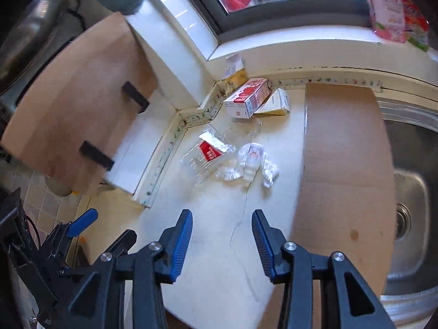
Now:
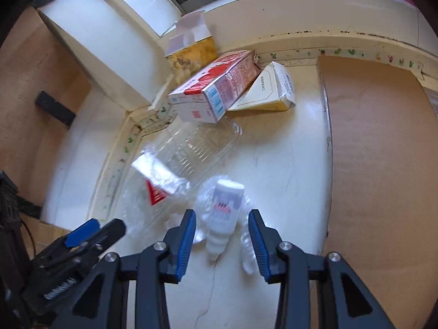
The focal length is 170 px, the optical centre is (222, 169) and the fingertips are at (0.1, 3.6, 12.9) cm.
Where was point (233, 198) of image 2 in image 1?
[259, 150]
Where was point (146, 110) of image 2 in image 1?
[195, 109]
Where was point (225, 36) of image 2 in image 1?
[251, 67]
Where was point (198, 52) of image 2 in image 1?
[237, 78]
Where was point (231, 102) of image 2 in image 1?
[256, 109]
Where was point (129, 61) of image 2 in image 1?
[186, 73]
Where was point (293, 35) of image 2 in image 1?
[292, 69]
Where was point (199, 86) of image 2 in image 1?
[241, 98]
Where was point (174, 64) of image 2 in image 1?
[225, 84]
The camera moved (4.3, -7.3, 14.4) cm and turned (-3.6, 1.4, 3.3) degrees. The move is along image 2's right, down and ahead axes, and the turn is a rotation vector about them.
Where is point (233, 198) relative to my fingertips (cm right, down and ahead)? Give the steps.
Match in image 1: (259, 150)
Lens distortion: small
Without the rotation = (259, 150) rotated by (3.6, -1.4, -3.3) degrees = (254, 137)
Parallax in y = 137 - 198 = -61 px
Pixels from centre = 137 - 169 = -32 px
Depth = (focal length × move down - pixels from centre × move ahead) / parallax = (170 × (-7.3) - (-32) × 14.4) / (-61) = (-1241 - (-460.8)) / (-61) = -780.2 / (-61) = 12.8 cm
Right of the camera = (x - centre x) × depth / focal length = (233 - 222) × 12.8 / 170 = 0.8 cm
Down from the camera = (y - centre y) × depth / focal length = (198 - 169) × 12.8 / 170 = 2.2 cm
From the fingertips = (right, down, depth) - fingertips = (0.8, 2.2, 12.8) - (0.1, 3.6, 12.9) = (0.7, -1.4, -0.1) cm
Between the fingers? maybe
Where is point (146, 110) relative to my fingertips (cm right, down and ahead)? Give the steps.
Match in image 1: (195, 109)
Lens distortion: too large to triangulate
Depth by eye ≈ 26.0 cm
Right of the camera ≈ -13.2 cm
Down from the camera ≈ -10.1 cm
From the fingertips = (right, down, depth) - fingertips = (-13.2, -10.1, 26.0) - (0.1, 3.6, 12.9) = (-13.3, -13.7, 13.1) cm
Between the fingers? no
